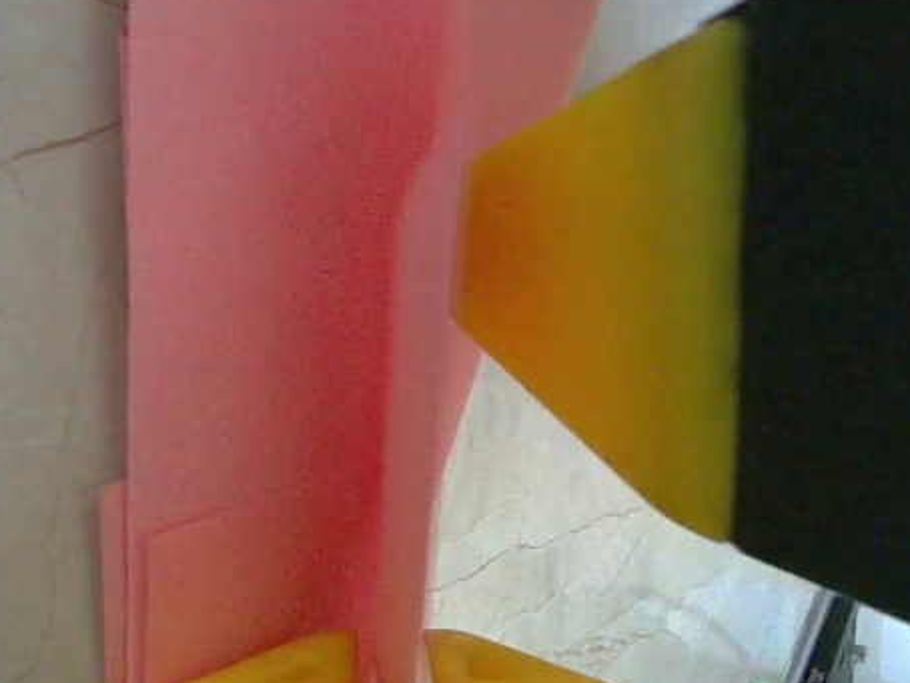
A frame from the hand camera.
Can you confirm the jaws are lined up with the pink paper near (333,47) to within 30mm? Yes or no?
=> No.
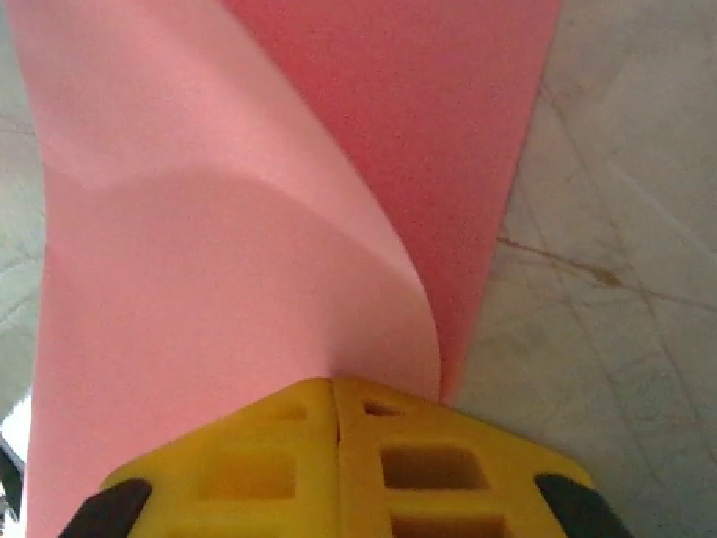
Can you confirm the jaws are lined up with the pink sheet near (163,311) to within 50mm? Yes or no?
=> Yes.
